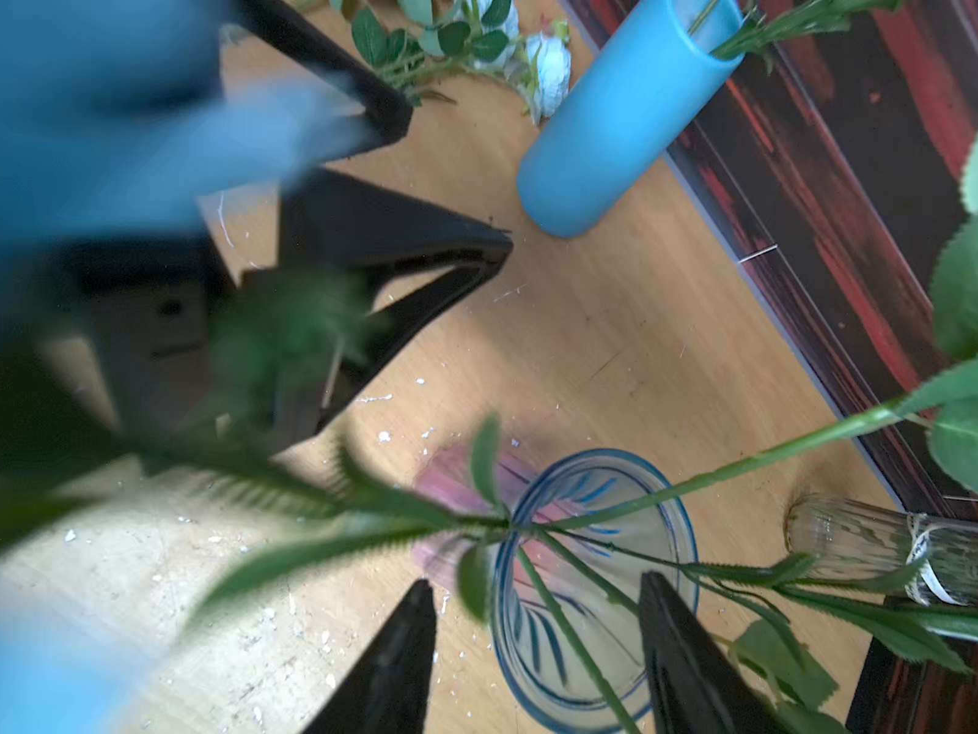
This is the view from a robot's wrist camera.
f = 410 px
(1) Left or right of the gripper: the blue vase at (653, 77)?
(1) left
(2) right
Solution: (2)
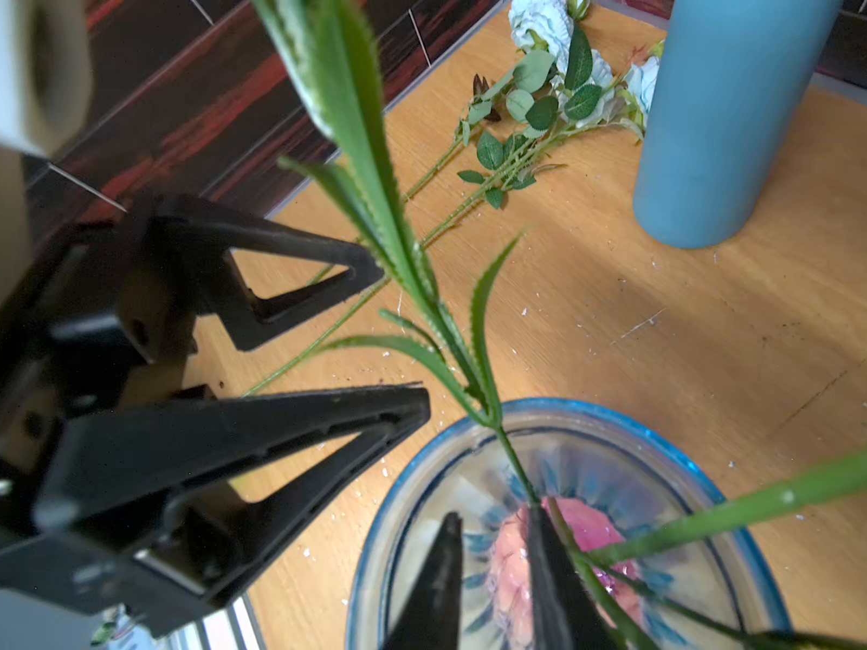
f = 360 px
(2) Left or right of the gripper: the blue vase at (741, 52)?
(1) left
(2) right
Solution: (2)
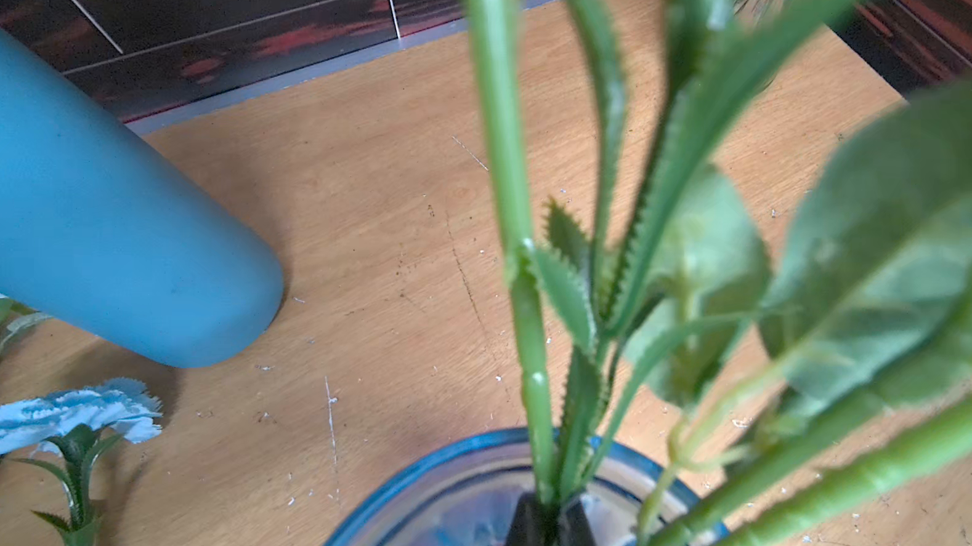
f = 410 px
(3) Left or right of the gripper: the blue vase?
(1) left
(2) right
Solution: (1)
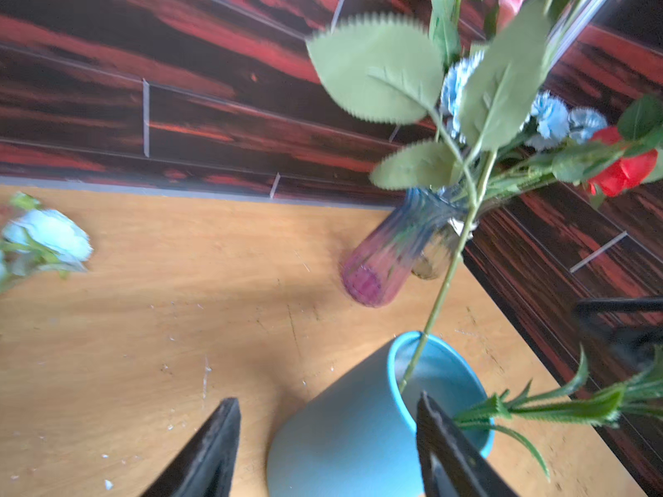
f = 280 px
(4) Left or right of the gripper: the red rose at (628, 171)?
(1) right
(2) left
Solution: (1)
